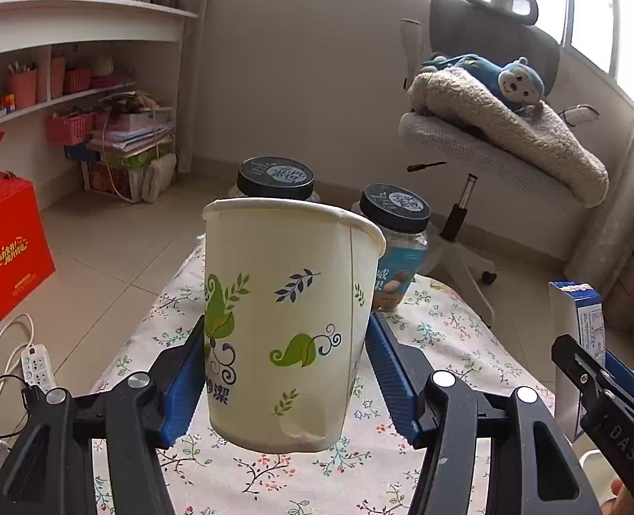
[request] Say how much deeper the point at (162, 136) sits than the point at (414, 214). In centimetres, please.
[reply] About 63.5 cm.
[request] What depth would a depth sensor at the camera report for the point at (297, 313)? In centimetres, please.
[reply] About 8.5 cm.
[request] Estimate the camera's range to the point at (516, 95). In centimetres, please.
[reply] About 50.1 cm.
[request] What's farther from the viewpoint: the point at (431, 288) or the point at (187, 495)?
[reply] The point at (431, 288).
